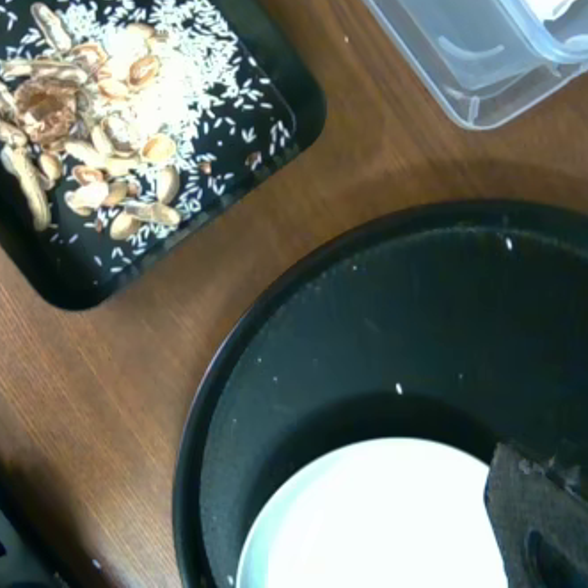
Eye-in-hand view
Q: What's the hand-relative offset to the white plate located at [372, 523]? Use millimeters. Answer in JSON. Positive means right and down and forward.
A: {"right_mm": 99, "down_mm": 227, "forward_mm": 182}
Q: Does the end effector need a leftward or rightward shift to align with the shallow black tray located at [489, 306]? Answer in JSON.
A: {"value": "right"}
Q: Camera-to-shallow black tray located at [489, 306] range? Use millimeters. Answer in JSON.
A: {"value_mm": 354}
